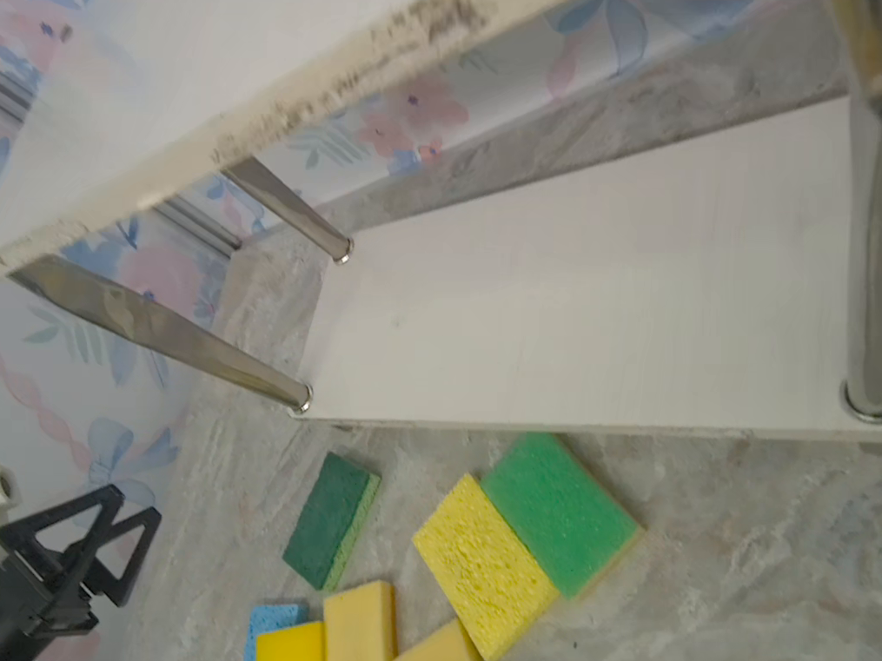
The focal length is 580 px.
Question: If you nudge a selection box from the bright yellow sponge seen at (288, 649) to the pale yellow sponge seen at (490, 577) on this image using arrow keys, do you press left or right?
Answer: Right.

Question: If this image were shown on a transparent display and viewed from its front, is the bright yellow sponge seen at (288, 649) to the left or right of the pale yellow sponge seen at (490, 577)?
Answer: Left.

